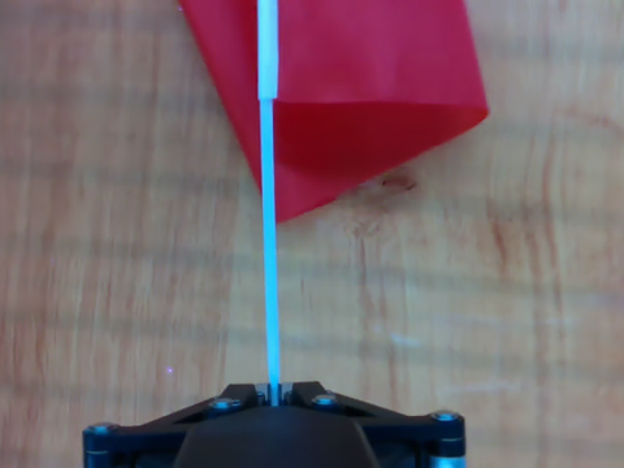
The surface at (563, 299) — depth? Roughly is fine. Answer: approximately 31 centimeters
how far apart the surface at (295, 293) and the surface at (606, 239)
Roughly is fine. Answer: approximately 16 centimeters
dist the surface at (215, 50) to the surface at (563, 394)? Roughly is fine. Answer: approximately 25 centimeters
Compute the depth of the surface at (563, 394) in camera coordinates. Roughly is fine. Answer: approximately 31 centimeters
